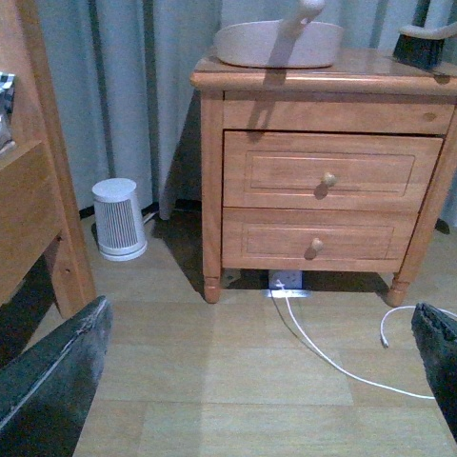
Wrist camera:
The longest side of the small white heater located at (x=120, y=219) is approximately 0.209 metres.
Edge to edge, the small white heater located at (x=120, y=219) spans 0.115 metres.
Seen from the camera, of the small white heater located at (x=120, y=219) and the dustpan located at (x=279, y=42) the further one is the small white heater.
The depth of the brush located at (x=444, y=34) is 0.587 metres.
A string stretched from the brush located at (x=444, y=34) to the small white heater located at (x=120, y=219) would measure 0.741 metres.
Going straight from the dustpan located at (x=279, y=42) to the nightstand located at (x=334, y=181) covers 0.251 metres.
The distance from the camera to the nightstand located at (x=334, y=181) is 0.682 metres.
